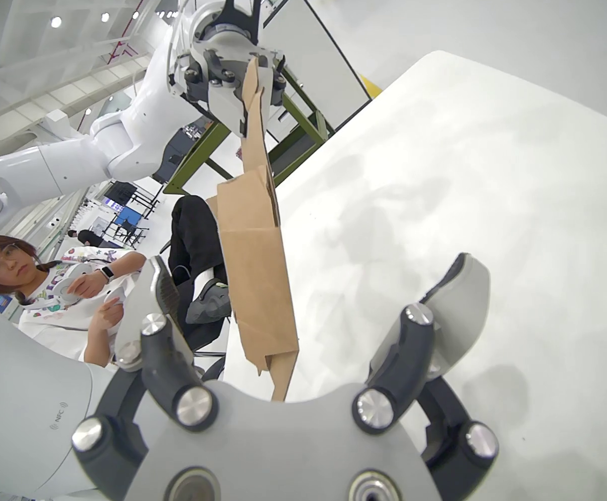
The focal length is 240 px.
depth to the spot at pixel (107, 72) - 4.52 metres.
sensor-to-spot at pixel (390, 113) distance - 0.42 metres.
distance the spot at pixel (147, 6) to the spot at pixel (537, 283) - 7.61 metres.
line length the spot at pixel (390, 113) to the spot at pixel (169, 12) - 7.07 metres.
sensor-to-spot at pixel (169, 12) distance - 4.45 metres.
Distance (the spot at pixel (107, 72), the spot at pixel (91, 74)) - 0.31 metres.
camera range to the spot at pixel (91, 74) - 4.33 metres.
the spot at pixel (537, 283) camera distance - 0.19 metres.
